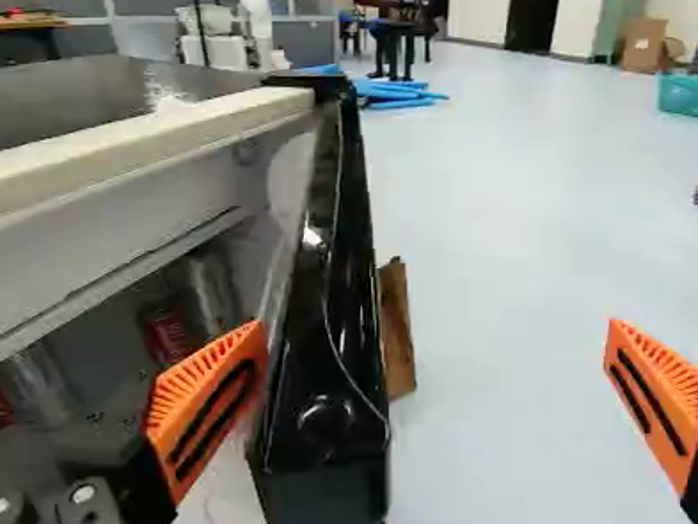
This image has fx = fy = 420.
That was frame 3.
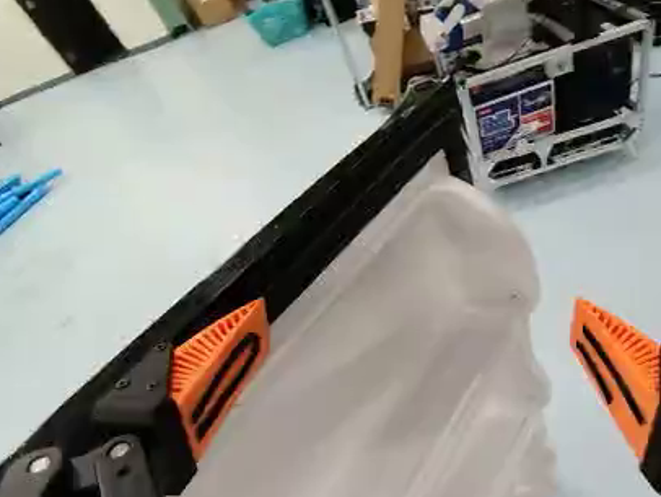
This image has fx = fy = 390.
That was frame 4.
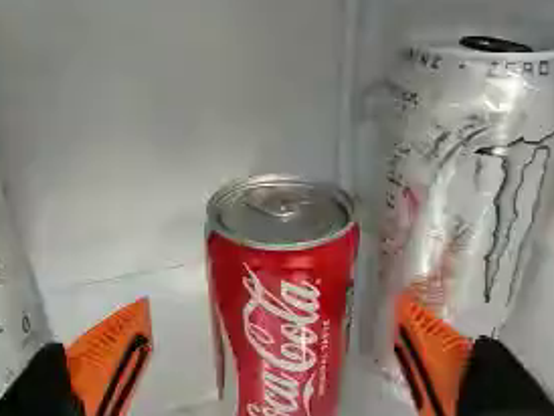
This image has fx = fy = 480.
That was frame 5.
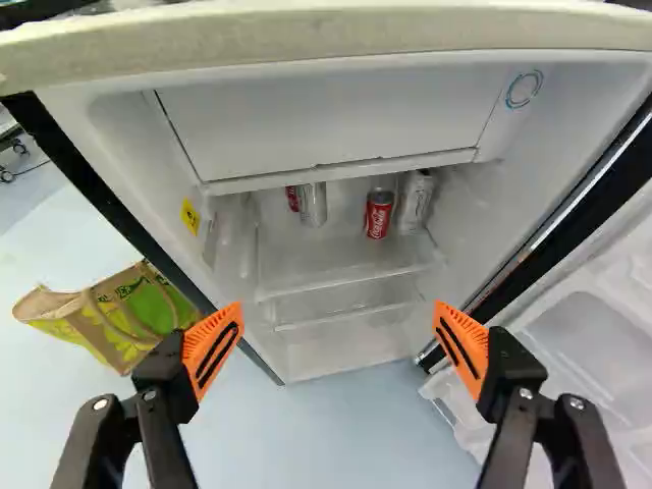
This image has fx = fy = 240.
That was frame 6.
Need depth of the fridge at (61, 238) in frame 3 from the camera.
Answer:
40.1cm
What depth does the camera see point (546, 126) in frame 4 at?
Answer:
111.2cm
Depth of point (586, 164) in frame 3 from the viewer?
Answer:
235.8cm
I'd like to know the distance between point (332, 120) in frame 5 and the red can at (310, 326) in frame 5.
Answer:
19.7cm
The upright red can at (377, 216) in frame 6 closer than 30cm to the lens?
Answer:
no
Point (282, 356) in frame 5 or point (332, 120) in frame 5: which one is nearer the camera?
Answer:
point (282, 356) in frame 5
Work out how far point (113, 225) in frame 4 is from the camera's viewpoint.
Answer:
228.3cm
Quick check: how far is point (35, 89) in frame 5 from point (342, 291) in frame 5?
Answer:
20.5cm
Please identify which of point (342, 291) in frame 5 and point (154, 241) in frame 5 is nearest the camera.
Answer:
point (342, 291) in frame 5
